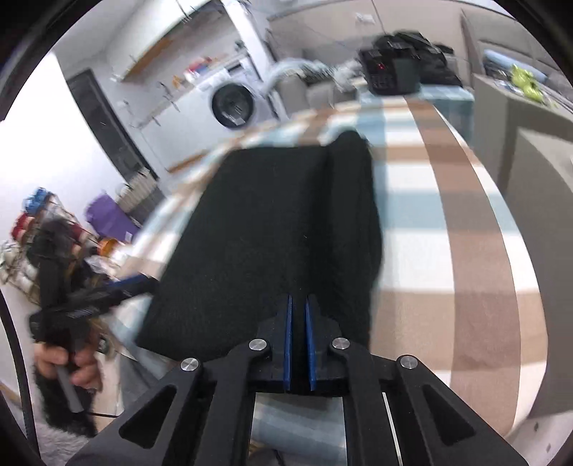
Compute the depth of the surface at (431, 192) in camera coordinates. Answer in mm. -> Around 212 mm
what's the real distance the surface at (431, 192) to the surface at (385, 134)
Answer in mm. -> Around 185 mm
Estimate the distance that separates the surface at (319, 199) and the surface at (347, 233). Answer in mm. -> Around 52 mm
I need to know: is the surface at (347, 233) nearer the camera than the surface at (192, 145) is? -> Yes
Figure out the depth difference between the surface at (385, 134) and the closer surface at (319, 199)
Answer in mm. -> Around 120 mm
